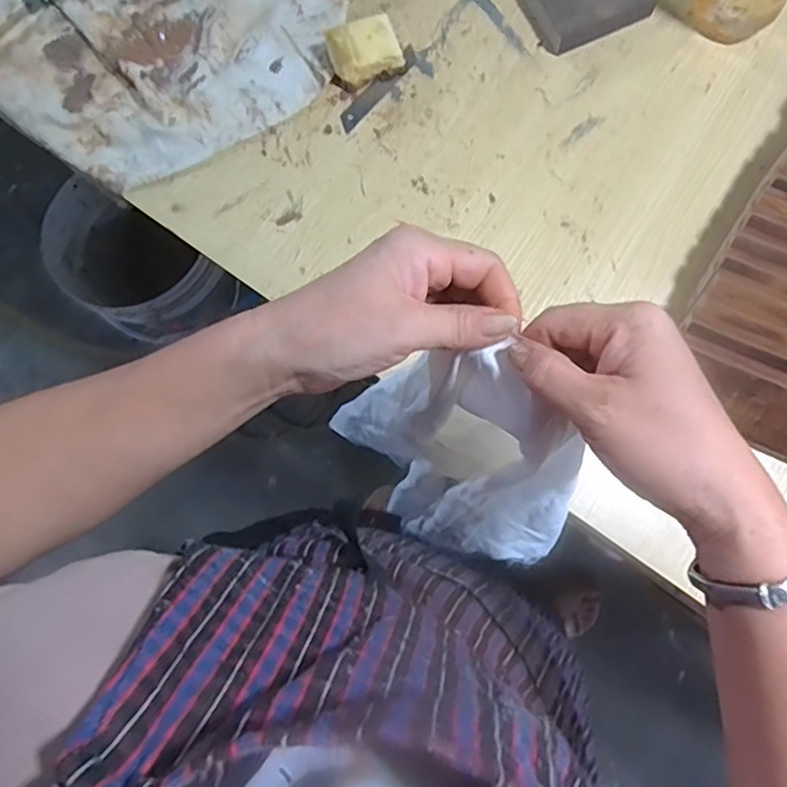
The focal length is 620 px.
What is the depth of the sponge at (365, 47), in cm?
53.9
